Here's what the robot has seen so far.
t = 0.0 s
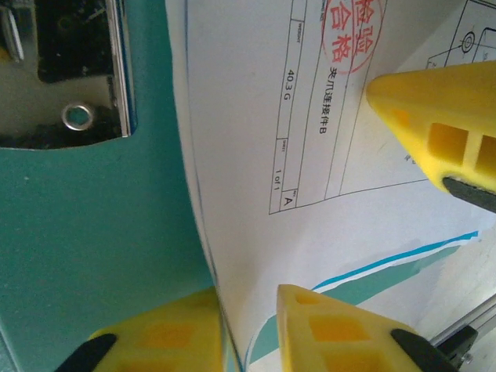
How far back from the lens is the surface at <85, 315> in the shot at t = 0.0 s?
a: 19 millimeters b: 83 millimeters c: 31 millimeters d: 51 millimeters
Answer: b
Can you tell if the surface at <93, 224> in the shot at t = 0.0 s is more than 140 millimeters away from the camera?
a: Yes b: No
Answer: b
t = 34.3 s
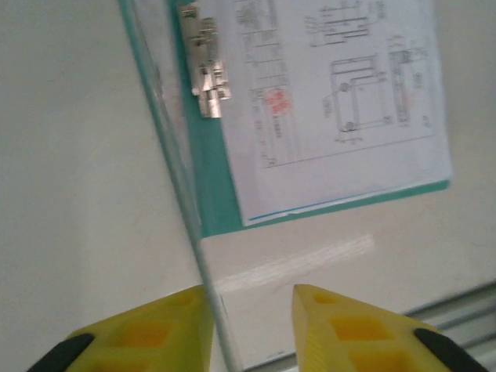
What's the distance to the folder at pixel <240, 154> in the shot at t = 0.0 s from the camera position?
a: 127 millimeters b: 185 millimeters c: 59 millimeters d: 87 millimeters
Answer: d
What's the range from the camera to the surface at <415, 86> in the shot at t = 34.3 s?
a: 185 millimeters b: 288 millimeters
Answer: b
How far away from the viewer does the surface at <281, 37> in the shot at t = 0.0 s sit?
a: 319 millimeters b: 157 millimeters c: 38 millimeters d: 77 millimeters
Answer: d
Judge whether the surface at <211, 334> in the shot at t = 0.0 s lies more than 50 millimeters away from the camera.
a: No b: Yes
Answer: b
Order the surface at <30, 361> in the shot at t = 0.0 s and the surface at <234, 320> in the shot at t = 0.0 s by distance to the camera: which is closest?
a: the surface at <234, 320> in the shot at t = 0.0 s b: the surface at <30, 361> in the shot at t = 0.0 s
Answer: b
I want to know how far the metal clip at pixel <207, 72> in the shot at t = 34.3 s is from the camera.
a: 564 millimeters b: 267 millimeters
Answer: b
